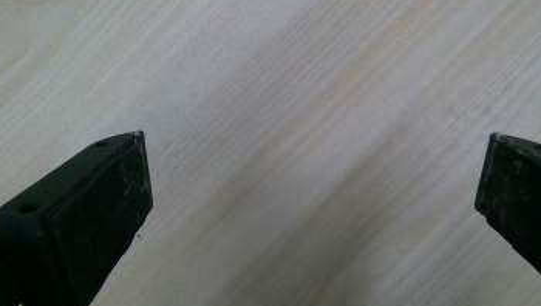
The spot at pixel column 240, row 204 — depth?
Its depth is about 0.136 meters.

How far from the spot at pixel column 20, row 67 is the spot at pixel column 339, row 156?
Estimated: 0.137 meters.

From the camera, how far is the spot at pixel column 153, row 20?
0.142 meters or so.

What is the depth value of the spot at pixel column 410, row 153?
I'd say 0.133 meters.

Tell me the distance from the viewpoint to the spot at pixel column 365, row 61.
Approximately 0.136 meters.

